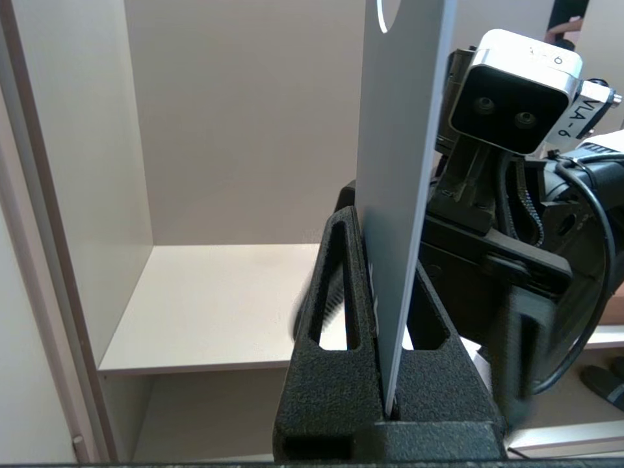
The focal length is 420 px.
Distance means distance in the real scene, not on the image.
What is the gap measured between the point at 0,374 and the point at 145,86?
28.07 inches

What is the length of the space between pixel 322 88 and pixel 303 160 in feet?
0.64

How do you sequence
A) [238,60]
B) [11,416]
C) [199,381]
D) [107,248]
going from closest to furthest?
[11,416], [107,248], [238,60], [199,381]

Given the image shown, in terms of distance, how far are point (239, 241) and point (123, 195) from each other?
378 millimetres

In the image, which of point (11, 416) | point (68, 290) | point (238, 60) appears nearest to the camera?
point (11, 416)

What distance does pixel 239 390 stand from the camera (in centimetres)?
122.6

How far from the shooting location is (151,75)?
1.02m

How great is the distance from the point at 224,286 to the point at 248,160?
339 millimetres

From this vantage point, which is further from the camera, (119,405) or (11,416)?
(119,405)

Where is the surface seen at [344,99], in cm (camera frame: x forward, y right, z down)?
(110.4, 8.5, -35.0)

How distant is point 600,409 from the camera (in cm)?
116.3

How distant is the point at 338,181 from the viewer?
1202 millimetres

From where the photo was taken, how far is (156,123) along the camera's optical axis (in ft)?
3.50

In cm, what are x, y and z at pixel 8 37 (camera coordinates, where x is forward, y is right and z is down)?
(53.6, -37.7, -24.4)

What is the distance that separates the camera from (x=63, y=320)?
0.71m

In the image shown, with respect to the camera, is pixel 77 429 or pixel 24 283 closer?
pixel 24 283

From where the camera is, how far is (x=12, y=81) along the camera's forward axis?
0.55m

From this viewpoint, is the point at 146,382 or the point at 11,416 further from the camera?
the point at 146,382

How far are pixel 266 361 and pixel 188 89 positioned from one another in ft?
2.20

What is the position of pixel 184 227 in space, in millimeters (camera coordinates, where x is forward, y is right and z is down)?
(1202, -358, -19)

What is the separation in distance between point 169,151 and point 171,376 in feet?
2.11

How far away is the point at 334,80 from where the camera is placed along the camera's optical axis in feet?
3.54

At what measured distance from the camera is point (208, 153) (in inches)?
44.06
